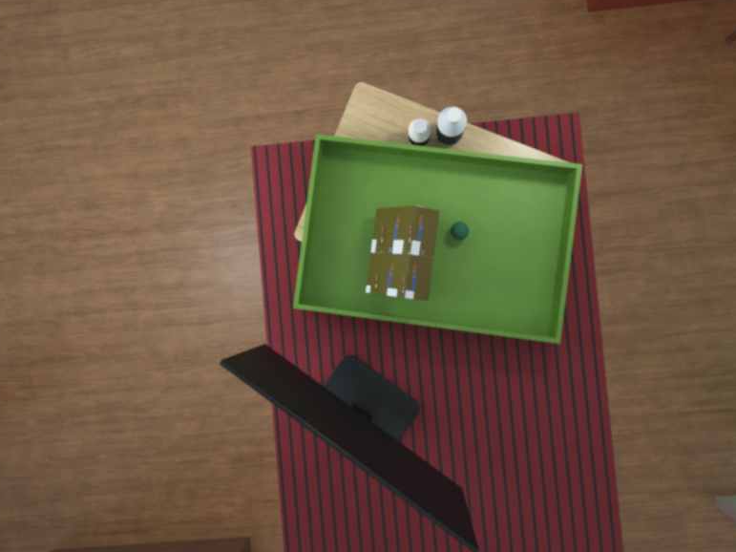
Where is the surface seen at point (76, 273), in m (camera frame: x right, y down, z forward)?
(-1.144, -0.010, 2.460)

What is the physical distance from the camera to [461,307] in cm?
147.1

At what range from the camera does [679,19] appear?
7.653 ft

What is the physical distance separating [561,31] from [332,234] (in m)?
1.44

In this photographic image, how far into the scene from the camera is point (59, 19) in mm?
2489

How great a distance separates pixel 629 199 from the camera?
2329 millimetres

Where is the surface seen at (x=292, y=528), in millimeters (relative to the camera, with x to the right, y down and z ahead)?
(-179, 599, 1488)

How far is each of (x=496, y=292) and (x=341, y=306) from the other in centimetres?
36.7

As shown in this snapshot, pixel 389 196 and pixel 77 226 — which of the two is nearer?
pixel 389 196

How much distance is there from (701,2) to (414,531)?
2149mm

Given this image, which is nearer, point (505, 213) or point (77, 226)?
point (505, 213)

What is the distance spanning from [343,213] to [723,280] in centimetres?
159.0

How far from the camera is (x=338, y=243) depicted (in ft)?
4.90

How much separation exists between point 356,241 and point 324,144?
0.789 ft

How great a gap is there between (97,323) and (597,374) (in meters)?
1.88

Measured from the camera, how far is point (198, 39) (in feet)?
8.04

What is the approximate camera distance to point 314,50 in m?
2.42

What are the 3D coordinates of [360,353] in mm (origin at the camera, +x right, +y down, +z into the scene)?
(-18, 184, 1487)

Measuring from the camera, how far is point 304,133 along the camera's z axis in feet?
7.92

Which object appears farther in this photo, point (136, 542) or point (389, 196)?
point (136, 542)

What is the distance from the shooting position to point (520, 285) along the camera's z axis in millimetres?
1464
